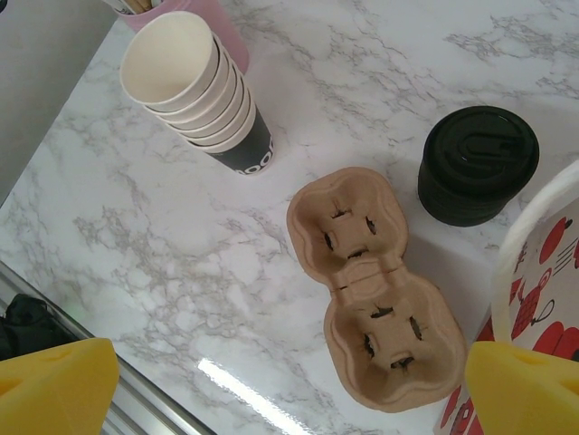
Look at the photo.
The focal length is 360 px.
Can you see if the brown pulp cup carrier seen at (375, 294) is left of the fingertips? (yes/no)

no

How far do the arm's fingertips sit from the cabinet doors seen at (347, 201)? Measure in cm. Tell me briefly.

I don't see the cabinet doors anywhere in the frame.

